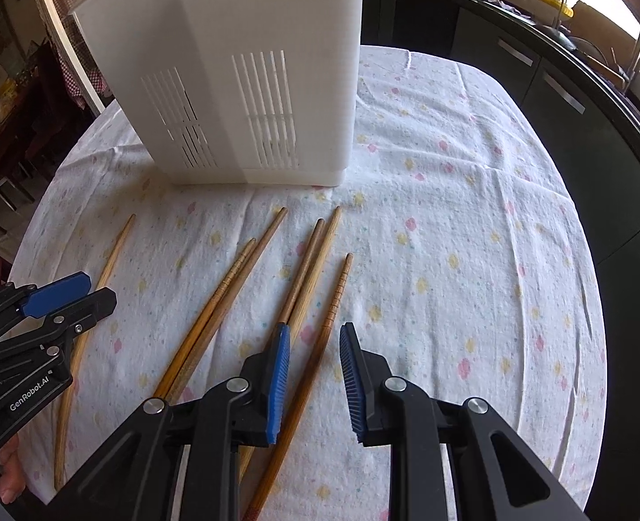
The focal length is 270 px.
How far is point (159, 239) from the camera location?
6.46 inches

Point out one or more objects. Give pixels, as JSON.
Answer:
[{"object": "dark counter", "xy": [579, 98]}]

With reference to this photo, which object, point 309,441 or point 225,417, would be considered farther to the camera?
point 309,441

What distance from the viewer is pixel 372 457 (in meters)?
0.107

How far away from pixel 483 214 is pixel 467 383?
113 mm

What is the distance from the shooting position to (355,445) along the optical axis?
11.0 centimetres

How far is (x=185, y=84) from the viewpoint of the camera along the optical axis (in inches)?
4.05

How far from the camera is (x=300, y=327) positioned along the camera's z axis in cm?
13.7

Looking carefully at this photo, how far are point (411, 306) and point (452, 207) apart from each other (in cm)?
7.8

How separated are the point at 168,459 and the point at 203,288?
0.107 m

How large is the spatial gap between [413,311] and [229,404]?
0.105 m

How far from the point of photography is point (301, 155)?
0.487 feet

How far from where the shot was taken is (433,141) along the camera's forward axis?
195 mm

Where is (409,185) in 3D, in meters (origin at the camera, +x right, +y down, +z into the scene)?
(0.061, -0.051, 0.174)

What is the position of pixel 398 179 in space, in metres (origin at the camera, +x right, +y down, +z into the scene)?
(0.054, -0.055, 0.177)

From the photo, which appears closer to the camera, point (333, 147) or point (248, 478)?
point (248, 478)

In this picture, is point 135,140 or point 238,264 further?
point 135,140

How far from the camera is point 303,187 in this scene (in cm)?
17.3
